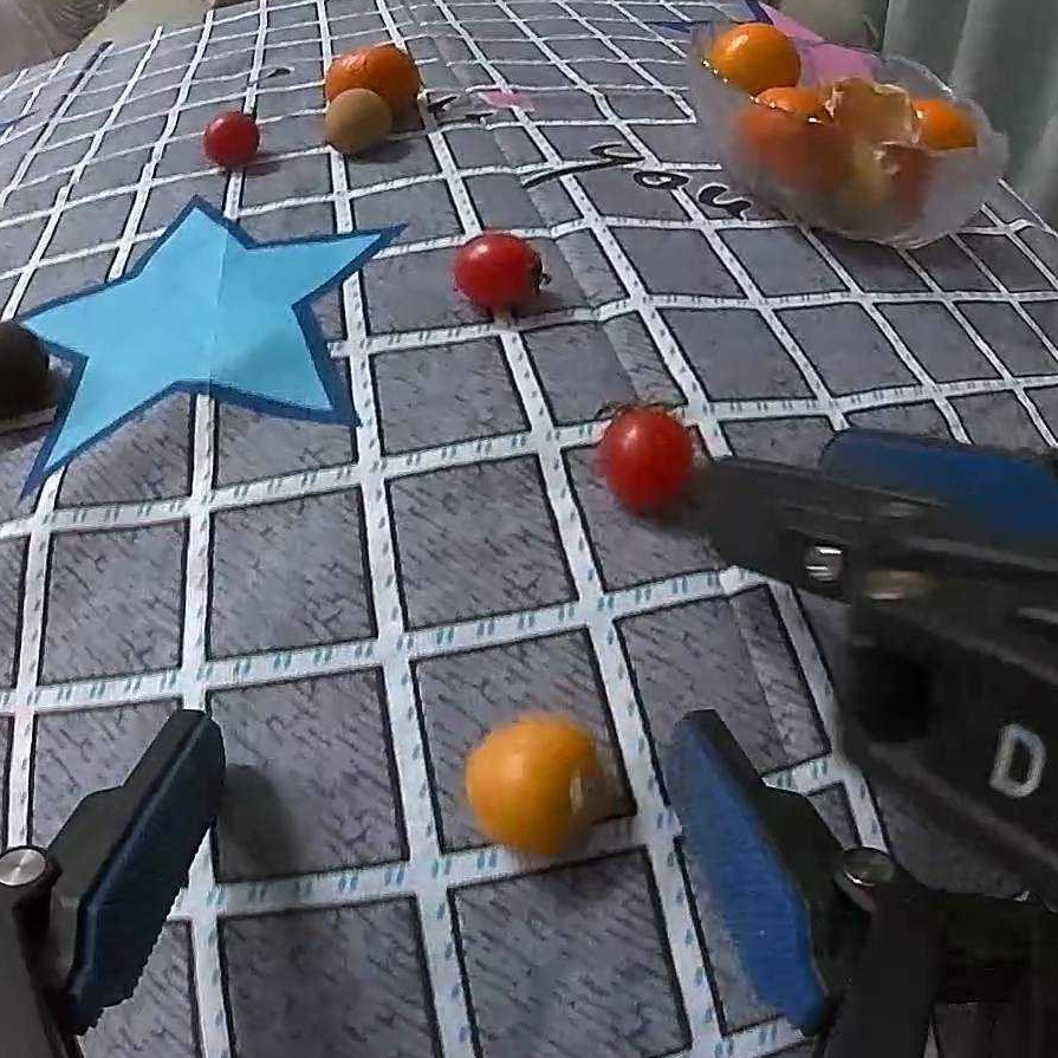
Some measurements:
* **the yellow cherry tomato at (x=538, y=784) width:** 2.3 cm
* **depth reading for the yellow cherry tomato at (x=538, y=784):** 10.3 cm
